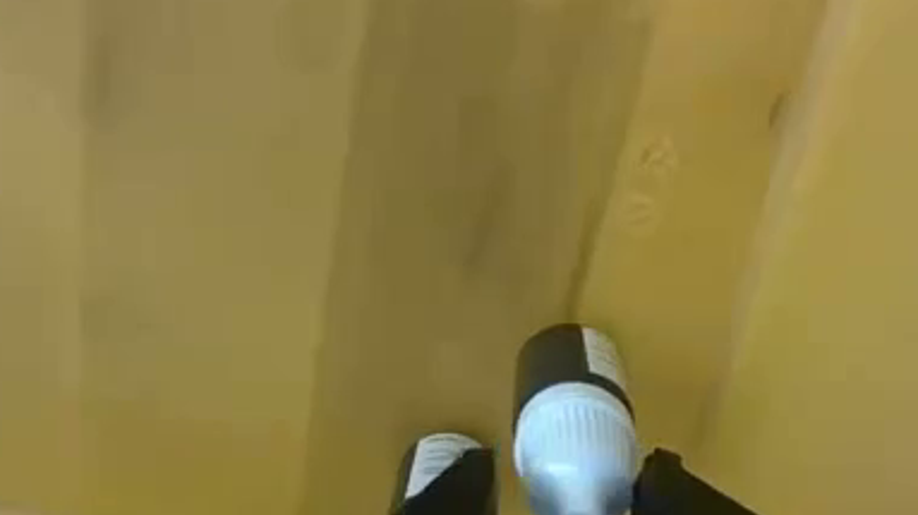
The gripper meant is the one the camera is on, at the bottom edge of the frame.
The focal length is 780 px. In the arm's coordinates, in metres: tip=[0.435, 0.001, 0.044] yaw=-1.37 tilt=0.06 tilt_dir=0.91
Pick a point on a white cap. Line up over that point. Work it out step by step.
White cap: pixel (571, 453)
Spot straight below the gripper: (579, 495)
Offset right in the picture: about -0.001 m
Offset up in the picture: about 0.008 m
Picture right, in the arm's axes = (cos(yaw), sin(yaw)) = (cos(-1.37), sin(-1.37)) = (0.199, -0.980)
Picture up, in the arm's axes = (-sin(yaw), cos(yaw)) = (0.980, 0.199)
Move = offset right * picture right + offset up * picture up = -0.001 * (0.199, -0.980) + 0.008 * (0.980, 0.199) = (0.008, 0.003) m
New position = tip + move = (0.435, 0.001) + (0.008, 0.003) = (0.443, 0.004) m
Length of the move = sqrt(0.008^2 + 0.003^2) = 0.009 m
Lined up before the move (within 0.02 m)? 0.009 < 0.02, so yes
